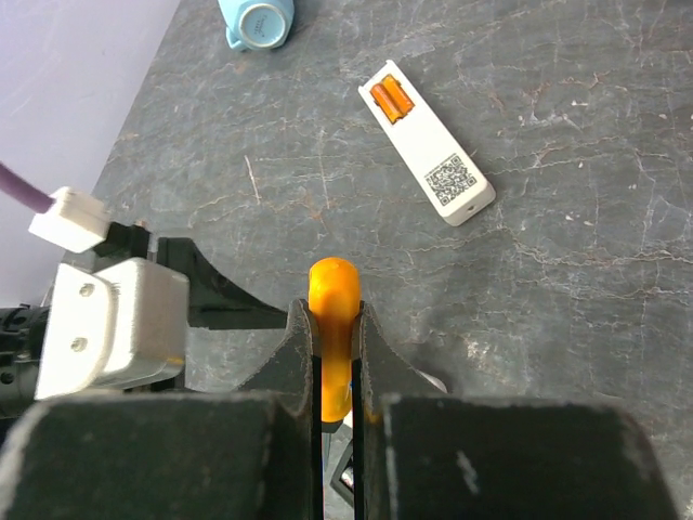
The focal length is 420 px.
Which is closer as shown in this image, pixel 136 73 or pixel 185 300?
pixel 185 300

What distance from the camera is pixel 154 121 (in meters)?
0.59

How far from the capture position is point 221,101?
0.50m

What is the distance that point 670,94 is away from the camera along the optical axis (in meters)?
0.23

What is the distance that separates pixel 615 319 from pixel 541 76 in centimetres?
16.2

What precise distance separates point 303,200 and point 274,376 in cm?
29.4

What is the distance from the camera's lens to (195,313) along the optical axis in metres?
0.26

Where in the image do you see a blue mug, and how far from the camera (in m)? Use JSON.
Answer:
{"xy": [259, 20], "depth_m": 0.420}

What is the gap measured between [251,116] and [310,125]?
0.315 feet

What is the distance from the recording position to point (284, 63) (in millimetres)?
449

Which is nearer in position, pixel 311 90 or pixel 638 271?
pixel 638 271

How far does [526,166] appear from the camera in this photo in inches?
10.38

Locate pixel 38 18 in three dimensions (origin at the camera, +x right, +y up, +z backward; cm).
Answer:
(-44.4, 35.0, -60.8)

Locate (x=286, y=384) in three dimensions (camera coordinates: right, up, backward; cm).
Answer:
(-1.2, -2.5, -8.4)

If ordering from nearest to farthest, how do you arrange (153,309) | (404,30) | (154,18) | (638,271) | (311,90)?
1. (153,309)
2. (638,271)
3. (404,30)
4. (311,90)
5. (154,18)

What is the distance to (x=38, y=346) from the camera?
0.20 metres

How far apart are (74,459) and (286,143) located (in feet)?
1.31

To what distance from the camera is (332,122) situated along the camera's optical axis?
37.8 cm

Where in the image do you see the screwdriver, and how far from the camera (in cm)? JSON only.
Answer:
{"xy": [331, 287], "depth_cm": 12.4}
